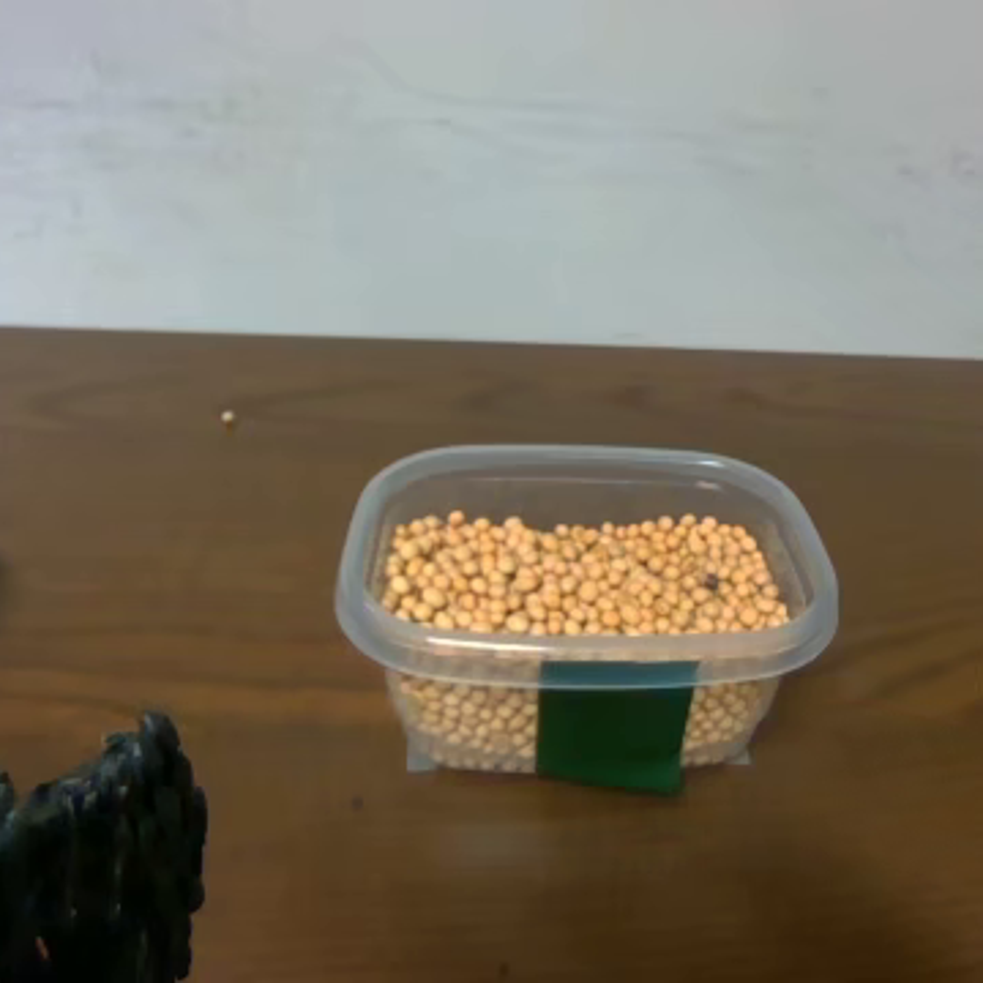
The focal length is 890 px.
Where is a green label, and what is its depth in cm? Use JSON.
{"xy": [610, 727], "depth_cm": 26.9}
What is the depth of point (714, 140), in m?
0.557
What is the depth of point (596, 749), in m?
0.277
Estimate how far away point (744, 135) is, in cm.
55.7
